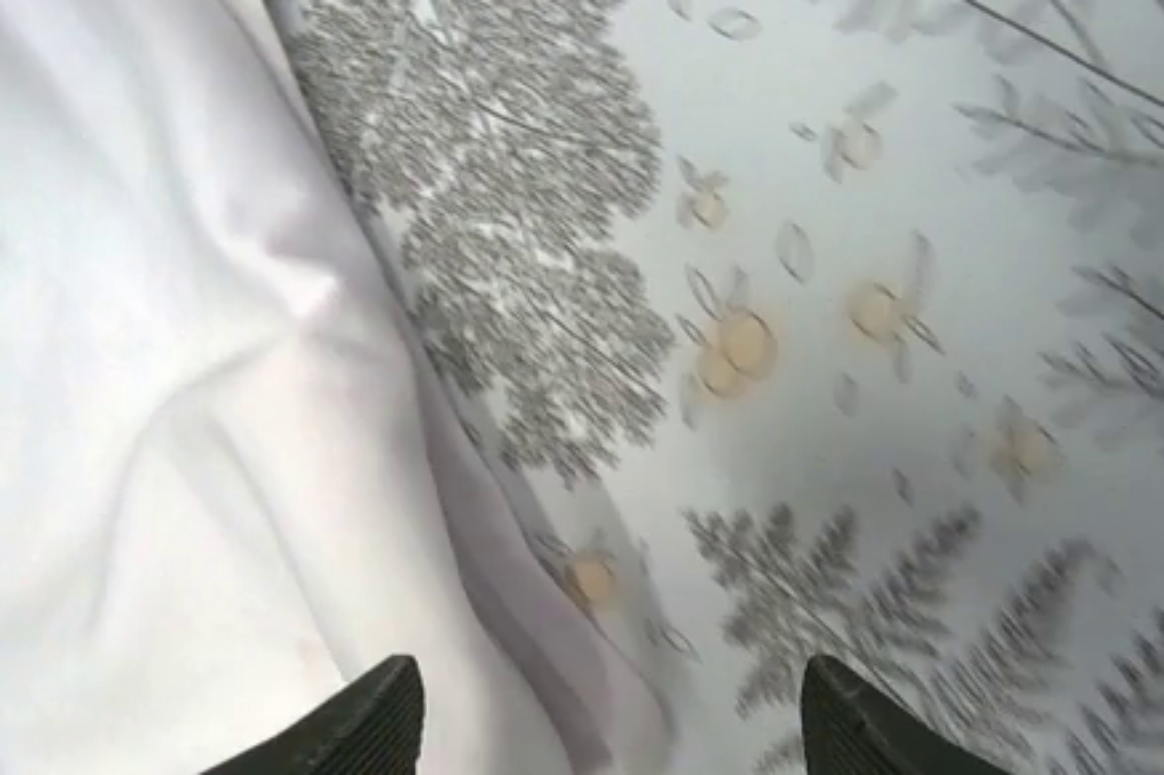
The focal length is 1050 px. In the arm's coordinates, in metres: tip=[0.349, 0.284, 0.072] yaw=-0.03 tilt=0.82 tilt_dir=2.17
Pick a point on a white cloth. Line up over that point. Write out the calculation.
White cloth: at (171, 467)
Going straight down, the gripper lands at: (770, 588)
Error right in the image ≈ -0.122 m
Error up in the image ≈ 0.017 m
Image right, in the arm's axes = (cos(yaw), sin(yaw)) = (cos(-0.03), sin(-0.03)) = (1.000, -0.030)
Image up, in the arm's axes = (-sin(yaw), cos(yaw)) = (0.030, 1.000)
Move = error right × image right + error up × image up = -0.122 × (1.000, -0.030) + 0.017 × (0.030, 1.000) = (-0.121, 0.021) m
New position = tip + move = (0.349, 0.284) + (-0.121, 0.021) = (0.228, 0.305) m
Distance to move = √((-0.121)² + 0.021²) = 0.123 m
Already lined up (within 0.02 m)? 0.123 ≥ 0.02, so no
